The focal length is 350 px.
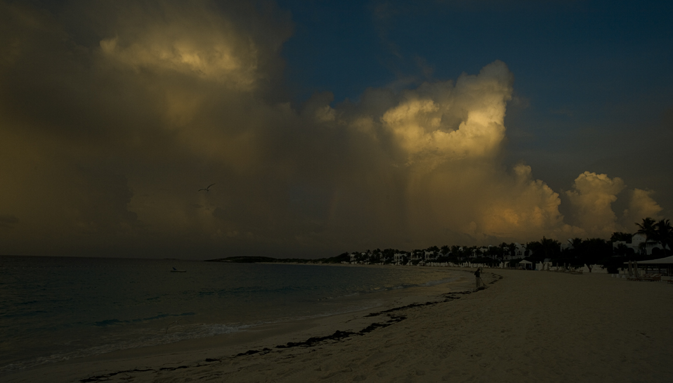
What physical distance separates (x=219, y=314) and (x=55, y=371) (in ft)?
35.0

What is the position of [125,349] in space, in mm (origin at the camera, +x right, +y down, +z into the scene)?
(-7145, 5352, 11734)

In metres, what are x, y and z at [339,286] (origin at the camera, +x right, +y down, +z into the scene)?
(0.34, 12.41, 45.34)

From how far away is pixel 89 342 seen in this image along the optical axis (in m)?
13.0

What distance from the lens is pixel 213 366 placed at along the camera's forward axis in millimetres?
8859

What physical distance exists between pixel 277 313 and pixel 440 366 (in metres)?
14.3

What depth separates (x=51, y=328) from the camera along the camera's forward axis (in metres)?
16.2

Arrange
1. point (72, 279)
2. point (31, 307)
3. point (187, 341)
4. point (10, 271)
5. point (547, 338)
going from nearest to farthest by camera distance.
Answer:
point (547, 338) < point (187, 341) < point (31, 307) < point (72, 279) < point (10, 271)

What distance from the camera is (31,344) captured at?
507 inches

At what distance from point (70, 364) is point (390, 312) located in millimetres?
13284

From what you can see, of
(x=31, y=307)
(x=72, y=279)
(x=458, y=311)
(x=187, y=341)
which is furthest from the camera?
(x=72, y=279)

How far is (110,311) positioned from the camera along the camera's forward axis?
21.4m

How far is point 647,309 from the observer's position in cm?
1473

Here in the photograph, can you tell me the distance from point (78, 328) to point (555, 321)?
67.1ft

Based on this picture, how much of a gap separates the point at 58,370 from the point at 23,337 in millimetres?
7017

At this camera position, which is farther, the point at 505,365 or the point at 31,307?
the point at 31,307

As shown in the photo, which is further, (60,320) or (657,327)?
(60,320)

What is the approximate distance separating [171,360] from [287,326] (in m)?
6.19

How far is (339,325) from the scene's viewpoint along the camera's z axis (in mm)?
14836

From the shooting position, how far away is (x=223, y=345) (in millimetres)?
11711

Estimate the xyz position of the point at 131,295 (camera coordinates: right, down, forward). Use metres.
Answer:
(-18.41, 9.32, 31.00)

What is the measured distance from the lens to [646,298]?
61.4 ft
